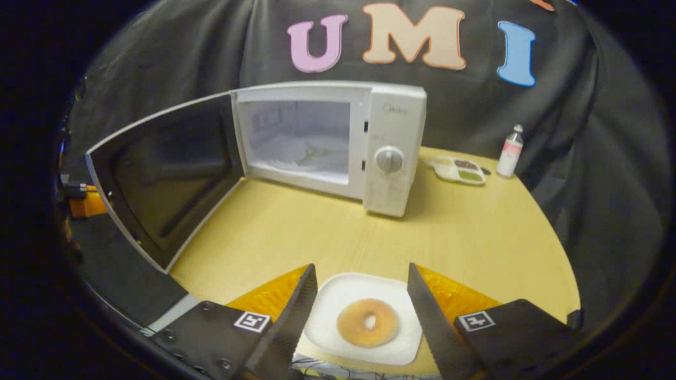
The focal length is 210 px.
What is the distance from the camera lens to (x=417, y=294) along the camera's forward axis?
0.11m

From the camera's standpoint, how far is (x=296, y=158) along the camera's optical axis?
1.645 ft

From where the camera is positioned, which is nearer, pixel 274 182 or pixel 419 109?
pixel 419 109

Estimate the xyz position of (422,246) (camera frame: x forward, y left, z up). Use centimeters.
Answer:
(31.8, -14.2, -11.1)

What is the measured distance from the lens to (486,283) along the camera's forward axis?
229 millimetres

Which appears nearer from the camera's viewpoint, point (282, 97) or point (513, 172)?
point (282, 97)

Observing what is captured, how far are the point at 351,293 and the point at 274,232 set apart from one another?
184mm

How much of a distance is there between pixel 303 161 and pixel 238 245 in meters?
0.27

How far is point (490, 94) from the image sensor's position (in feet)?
1.62

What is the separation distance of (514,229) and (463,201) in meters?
0.15

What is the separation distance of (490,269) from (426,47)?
753 mm

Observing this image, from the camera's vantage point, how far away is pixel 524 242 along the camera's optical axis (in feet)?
0.93

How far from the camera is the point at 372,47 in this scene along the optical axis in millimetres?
567

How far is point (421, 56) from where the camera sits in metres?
0.52

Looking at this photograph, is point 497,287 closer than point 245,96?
Yes

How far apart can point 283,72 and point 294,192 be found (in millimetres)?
654

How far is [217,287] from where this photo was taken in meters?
0.24

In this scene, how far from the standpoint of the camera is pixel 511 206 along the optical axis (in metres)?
0.39

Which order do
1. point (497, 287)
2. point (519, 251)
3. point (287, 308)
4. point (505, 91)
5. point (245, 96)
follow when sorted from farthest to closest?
point (505, 91)
point (245, 96)
point (519, 251)
point (497, 287)
point (287, 308)

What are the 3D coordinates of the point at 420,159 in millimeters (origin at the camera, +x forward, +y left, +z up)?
(626, -267, 114)

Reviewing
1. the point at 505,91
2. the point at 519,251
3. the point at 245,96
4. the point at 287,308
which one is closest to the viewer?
the point at 287,308

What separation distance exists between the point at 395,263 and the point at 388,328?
12.6 cm

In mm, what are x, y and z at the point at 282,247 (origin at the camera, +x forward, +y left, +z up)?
(327, 95, -108)
